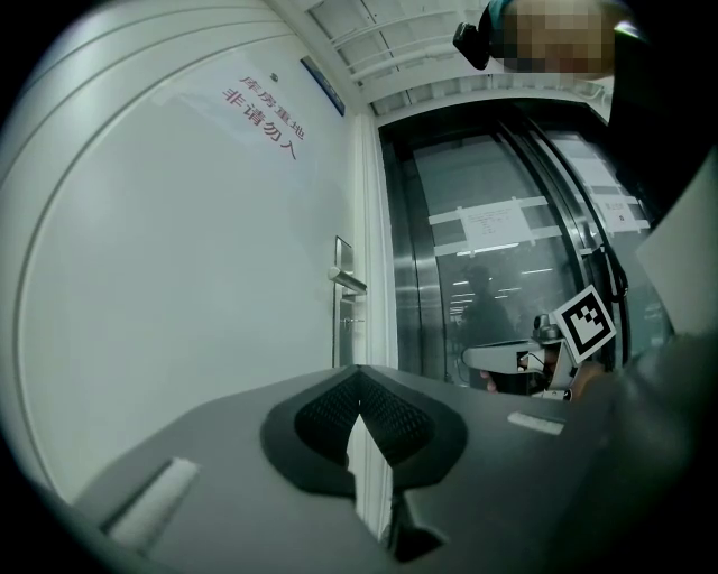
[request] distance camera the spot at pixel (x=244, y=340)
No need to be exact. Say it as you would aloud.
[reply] eighteen centimetres
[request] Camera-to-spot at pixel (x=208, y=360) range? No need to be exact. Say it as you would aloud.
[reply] thirteen centimetres
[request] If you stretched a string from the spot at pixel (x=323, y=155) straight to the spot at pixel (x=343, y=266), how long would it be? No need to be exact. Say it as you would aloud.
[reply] thirty centimetres
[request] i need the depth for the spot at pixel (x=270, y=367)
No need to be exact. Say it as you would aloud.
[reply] twenty centimetres
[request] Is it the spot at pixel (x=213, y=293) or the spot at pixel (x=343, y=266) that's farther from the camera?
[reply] the spot at pixel (x=343, y=266)
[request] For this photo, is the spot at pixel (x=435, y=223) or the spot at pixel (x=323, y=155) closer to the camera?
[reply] the spot at pixel (x=323, y=155)
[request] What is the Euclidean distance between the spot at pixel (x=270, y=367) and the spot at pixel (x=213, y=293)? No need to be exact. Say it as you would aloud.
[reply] twelve centimetres
